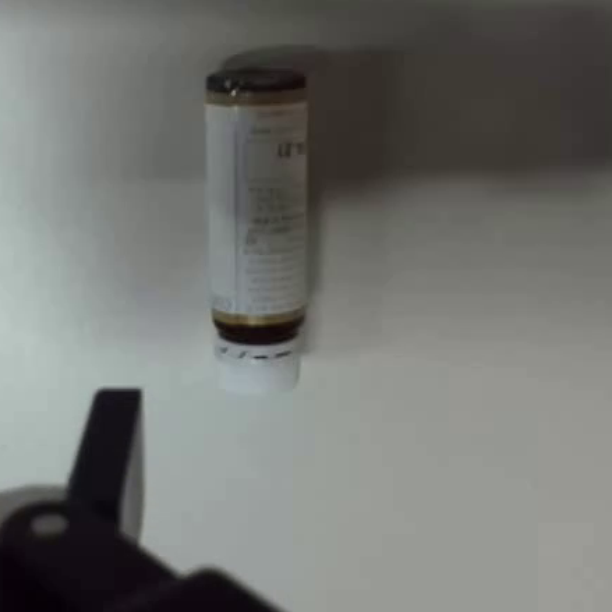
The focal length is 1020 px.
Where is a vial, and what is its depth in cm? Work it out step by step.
Pixel: (257, 215)
Edges: (208, 224), (312, 221)
Size in pixels = sqrt((312 - 208)^2 + (224 - 221)^2) = 104 px
Physical size ≈ 2.5 cm
Depth = focal length * physical size / size in pixels = 1020 * 2.5 / 104 = 24.5 cm
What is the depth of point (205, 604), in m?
0.094
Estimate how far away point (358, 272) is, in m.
0.267
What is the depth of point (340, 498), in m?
0.287
